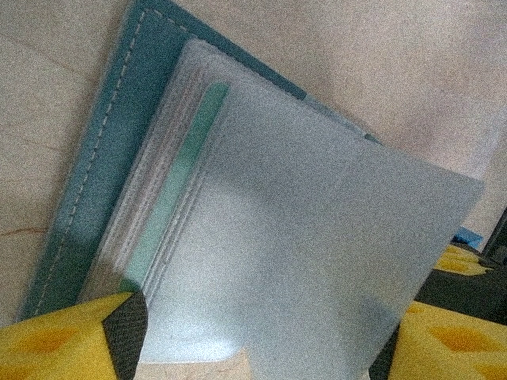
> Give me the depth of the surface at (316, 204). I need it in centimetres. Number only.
11.0
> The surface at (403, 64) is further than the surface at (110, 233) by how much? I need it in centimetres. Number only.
4.8
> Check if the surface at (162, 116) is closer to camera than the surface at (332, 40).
yep
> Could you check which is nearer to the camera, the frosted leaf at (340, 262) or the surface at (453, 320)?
surface at (453, 320)
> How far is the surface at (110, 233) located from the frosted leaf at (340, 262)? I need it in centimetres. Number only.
6.8
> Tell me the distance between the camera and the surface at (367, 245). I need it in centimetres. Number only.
8.8
